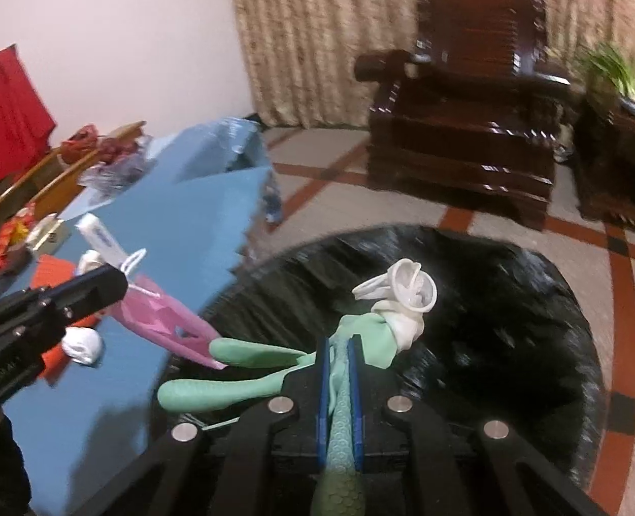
In this image, which is closer: the green rubber glove located at (x=257, y=385) or the point located at (x=160, y=319)?
The green rubber glove, I think.
Depth of the spot at (x=384, y=143) minus depth of the spot at (x=154, y=148)? No need to be exact.
By about 23 cm.
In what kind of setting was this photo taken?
The photo was taken in an indoor room with a tiled floor and patterned curtains.
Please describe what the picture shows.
A gripper holds a green rubber glove with a white cuff over a round bin with a dark liner, beside a blue-covered surface holding assorted items, with a dark wooden chair in the background.
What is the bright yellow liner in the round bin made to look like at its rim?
The liner is black, not yellow.
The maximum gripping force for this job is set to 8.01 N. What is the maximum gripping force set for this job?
The maximum gripping force is set to 8.01 N.
In this image, is the spot at (x=373, y=117) over 300 cm away from the camera? Write 1 for yes and 0 for no.
0
